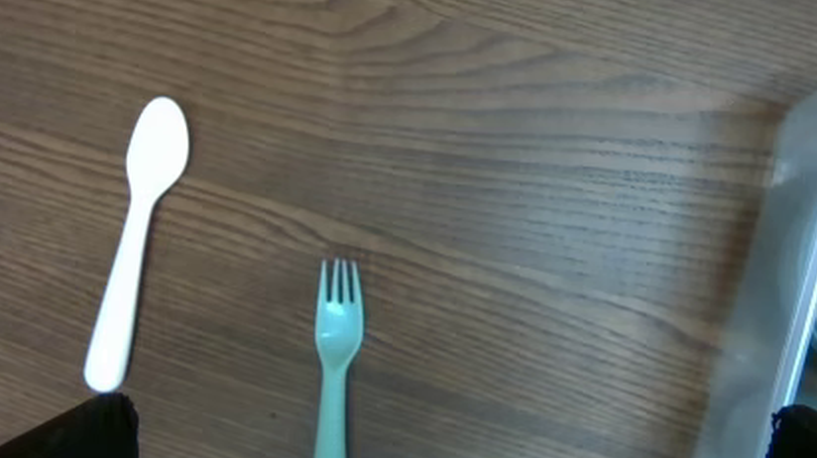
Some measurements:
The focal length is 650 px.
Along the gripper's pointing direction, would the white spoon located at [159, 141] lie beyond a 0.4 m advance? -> No
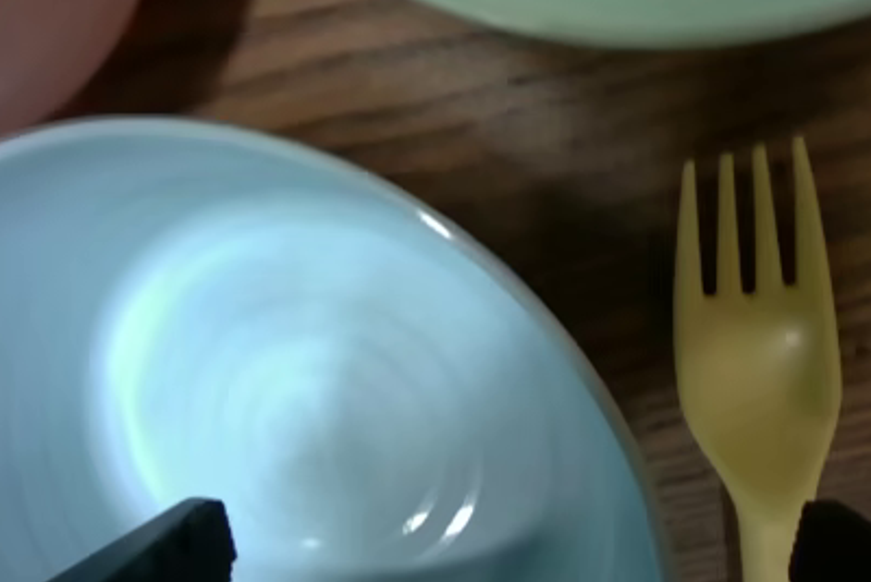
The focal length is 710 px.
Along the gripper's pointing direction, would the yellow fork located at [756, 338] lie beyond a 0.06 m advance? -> No
